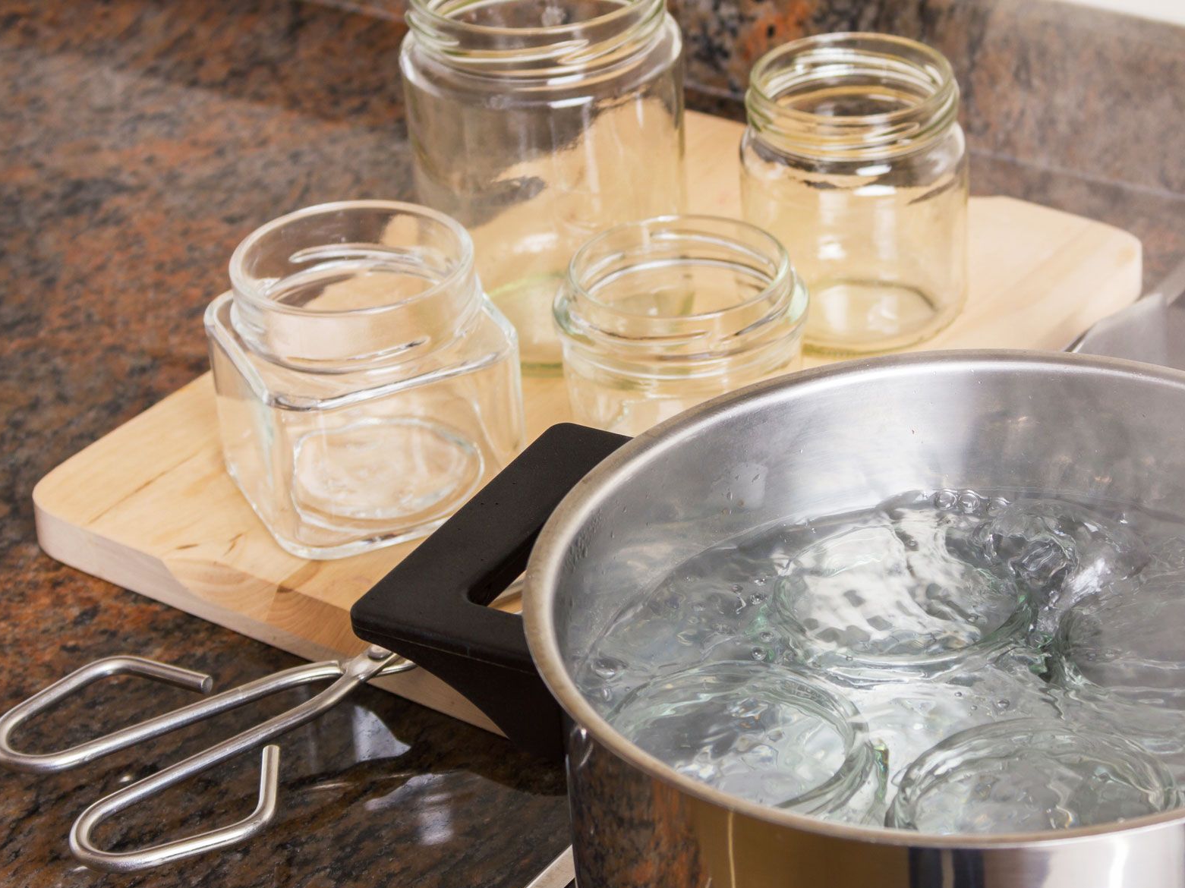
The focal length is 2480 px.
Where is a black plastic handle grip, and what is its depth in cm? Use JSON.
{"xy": [474, 578], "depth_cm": 62.6}
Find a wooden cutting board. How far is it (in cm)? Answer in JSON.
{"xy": [302, 606], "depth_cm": 76.4}
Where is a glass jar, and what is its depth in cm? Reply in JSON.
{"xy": [359, 374], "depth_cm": 77.4}
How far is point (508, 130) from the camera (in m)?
0.834
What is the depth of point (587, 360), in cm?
78.6
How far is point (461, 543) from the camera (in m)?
0.636
